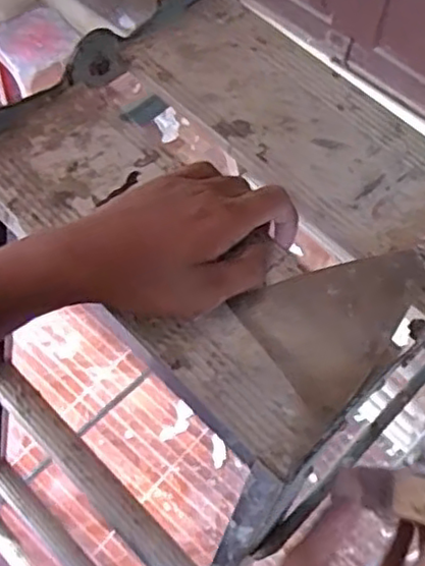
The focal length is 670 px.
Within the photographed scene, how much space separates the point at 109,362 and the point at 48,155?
6.451 ft

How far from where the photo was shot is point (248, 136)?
45.4cm

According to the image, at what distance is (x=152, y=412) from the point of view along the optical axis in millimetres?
2265

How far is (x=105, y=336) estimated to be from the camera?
7.816 feet

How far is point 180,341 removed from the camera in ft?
1.272

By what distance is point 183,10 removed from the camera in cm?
50.6

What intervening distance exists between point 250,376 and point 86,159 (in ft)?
0.589

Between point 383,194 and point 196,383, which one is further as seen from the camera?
point 383,194

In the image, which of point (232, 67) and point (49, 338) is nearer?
point (232, 67)

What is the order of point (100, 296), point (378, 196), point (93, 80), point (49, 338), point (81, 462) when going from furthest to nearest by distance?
1. point (49, 338)
2. point (81, 462)
3. point (93, 80)
4. point (378, 196)
5. point (100, 296)

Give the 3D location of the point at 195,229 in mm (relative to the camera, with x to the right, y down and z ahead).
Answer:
(-9, -30, 371)

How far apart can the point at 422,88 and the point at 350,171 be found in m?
2.181

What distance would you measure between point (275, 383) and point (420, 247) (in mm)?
123

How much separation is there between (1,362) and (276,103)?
1.283 ft

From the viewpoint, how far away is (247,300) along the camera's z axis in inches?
15.73

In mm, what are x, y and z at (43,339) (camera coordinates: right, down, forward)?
(-588, 196, 2374)

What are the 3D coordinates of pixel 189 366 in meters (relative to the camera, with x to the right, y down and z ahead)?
(-0.013, 0.048, 0.382)

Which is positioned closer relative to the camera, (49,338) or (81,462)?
(81,462)

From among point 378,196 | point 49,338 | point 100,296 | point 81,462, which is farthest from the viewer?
point 49,338

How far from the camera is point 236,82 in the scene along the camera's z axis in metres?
0.479

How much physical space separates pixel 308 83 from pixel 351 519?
296 mm

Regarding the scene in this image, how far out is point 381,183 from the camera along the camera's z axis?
43.9 cm

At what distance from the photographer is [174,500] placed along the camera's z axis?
2.153 meters
